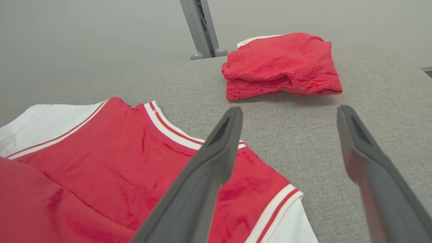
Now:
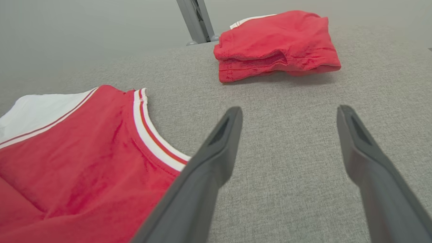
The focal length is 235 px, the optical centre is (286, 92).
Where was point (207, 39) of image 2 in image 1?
[211, 49]
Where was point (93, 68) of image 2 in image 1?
[102, 79]
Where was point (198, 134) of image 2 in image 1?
hidden
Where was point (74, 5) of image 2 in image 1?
[84, 14]
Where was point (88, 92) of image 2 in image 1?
[99, 104]
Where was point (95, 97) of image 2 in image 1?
[106, 109]
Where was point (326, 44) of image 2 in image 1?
[330, 69]
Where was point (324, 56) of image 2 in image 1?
[327, 81]
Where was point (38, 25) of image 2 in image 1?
[47, 31]
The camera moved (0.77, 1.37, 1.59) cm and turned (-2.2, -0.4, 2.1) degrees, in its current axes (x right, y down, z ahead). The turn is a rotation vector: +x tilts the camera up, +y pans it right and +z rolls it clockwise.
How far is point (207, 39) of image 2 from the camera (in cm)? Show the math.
In image 1: (211, 49)
Lens distortion: small
Without the rotation = (211, 49) rotated by (2.2, 0.4, -2.1) degrees = (211, 42)
Parallax in x = 211 - 207 = 4 px, too small to triangulate
Depth by eye ≈ 74.4 cm
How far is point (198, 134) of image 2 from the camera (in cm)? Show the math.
In image 1: hidden, so can't triangulate
Depth by eye ≈ 24.1 cm
